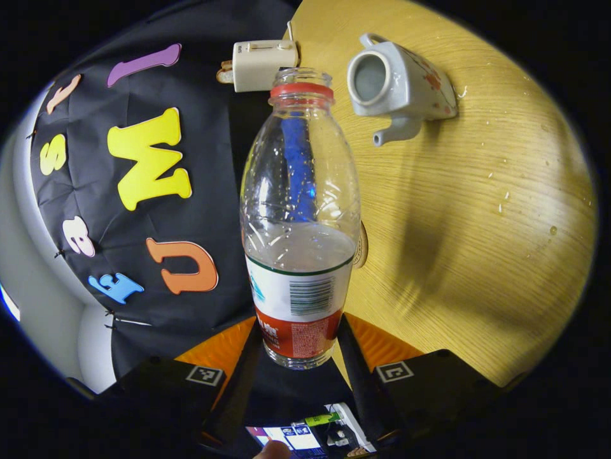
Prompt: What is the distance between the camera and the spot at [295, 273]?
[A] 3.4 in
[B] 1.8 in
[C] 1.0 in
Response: [A] 3.4 in

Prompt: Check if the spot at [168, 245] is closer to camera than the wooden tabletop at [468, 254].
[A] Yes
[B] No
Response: [B] No

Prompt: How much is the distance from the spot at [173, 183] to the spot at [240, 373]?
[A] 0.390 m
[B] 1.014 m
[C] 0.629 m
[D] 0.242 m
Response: [C] 0.629 m

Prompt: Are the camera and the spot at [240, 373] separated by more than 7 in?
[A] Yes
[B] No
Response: [B] No

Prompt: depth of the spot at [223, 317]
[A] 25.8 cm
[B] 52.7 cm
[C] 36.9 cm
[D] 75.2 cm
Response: [D] 75.2 cm

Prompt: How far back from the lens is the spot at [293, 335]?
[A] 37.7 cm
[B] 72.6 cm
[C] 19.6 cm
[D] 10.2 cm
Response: [D] 10.2 cm

